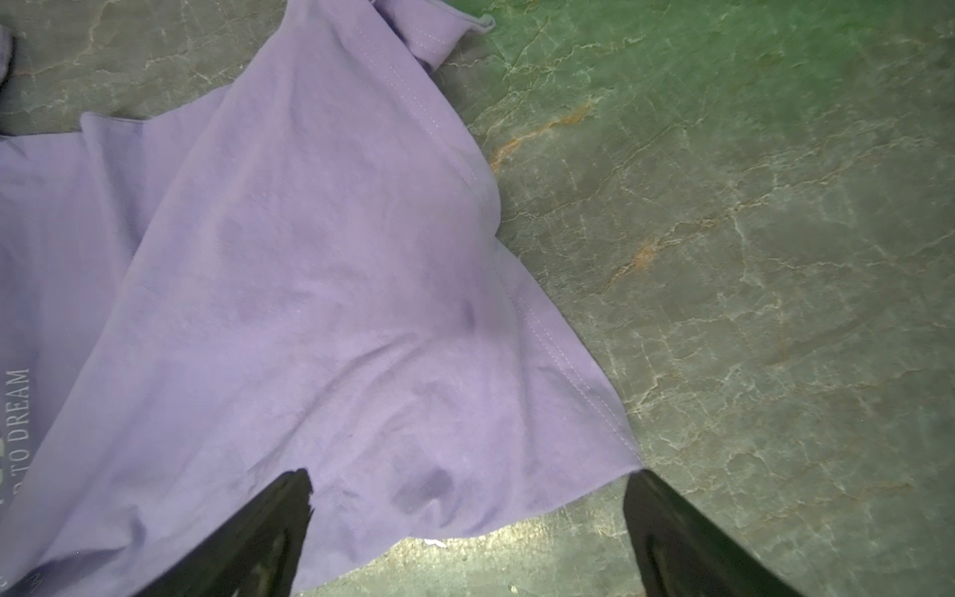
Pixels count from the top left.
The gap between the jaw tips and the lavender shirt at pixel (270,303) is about 18.9 centimeters.
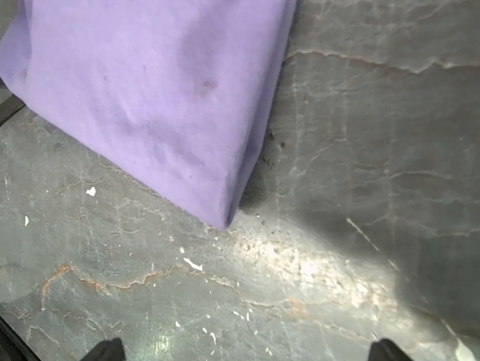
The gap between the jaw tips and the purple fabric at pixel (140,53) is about 11.1 centimeters.
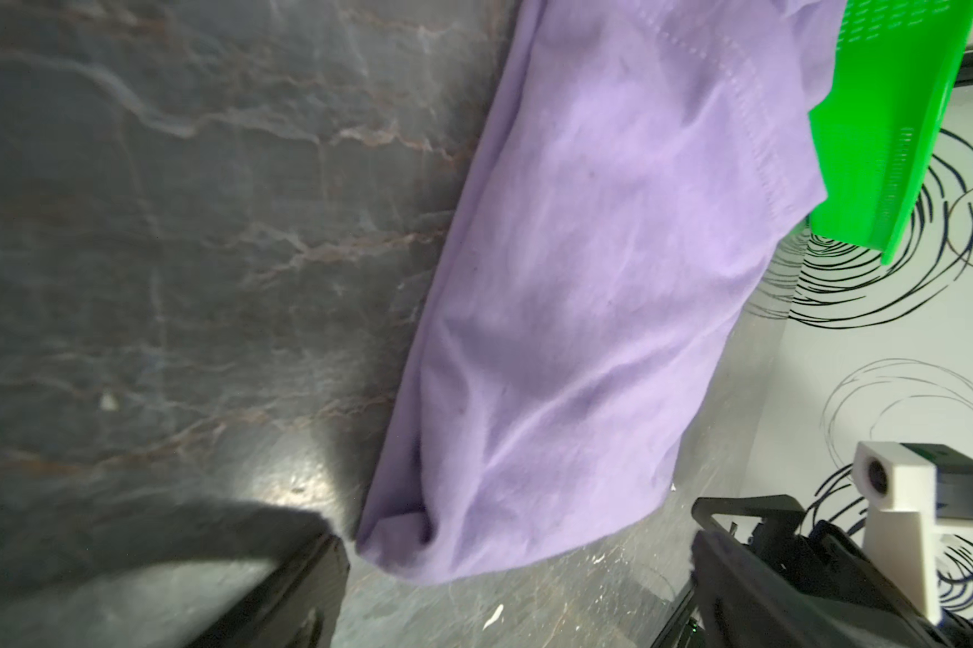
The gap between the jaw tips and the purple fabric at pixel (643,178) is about 10.0 centimeters.
